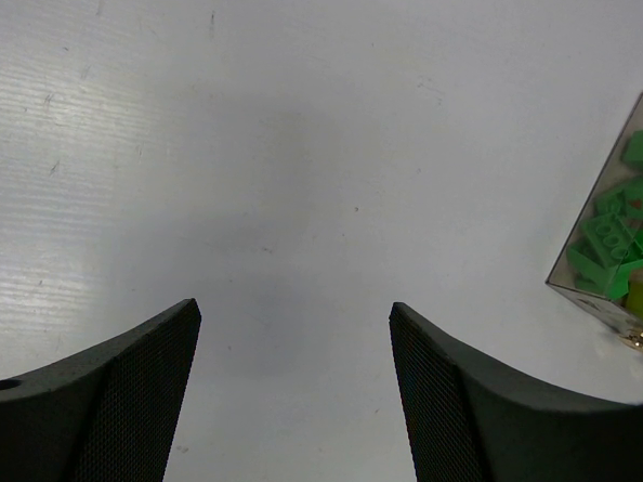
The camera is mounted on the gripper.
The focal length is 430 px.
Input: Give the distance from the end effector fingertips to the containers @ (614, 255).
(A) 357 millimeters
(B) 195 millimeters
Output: (A)
